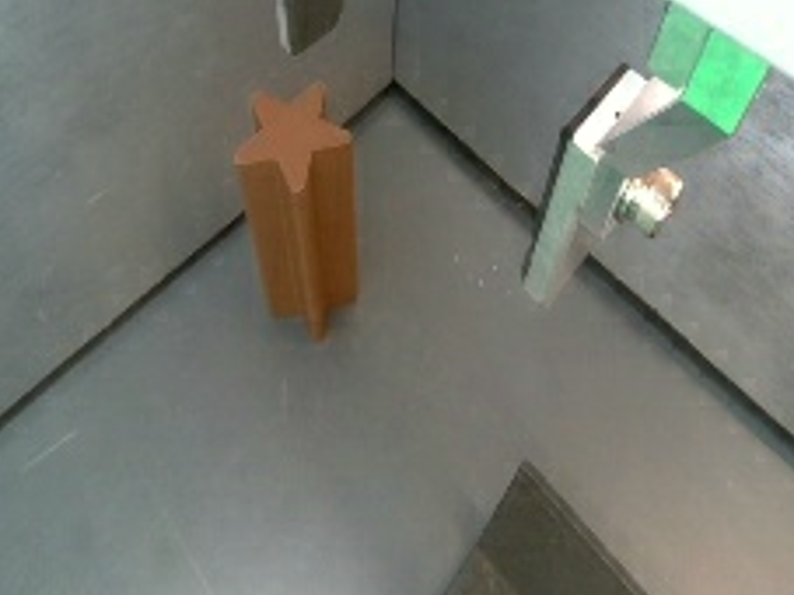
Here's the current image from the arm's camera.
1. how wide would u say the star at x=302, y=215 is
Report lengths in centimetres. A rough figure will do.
about 5 centimetres
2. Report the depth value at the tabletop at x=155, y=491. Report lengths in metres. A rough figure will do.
about 0.28 metres
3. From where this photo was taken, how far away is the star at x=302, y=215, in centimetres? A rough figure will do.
about 25 centimetres
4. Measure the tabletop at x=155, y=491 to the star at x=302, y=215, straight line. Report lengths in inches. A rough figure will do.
about 5 inches
